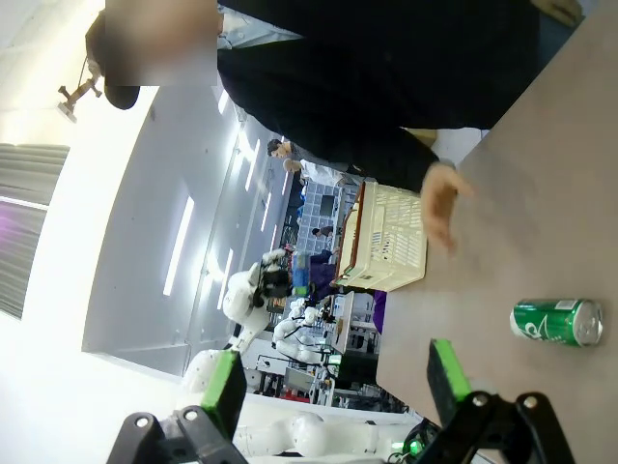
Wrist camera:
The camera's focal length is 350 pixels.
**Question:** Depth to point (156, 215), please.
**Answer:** about 260.7 cm

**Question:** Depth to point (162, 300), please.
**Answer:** about 292.4 cm

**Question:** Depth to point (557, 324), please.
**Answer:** about 28.6 cm

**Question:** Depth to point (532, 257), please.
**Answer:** about 41.5 cm

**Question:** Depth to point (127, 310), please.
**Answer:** about 234.2 cm

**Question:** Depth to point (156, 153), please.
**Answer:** about 241.0 cm

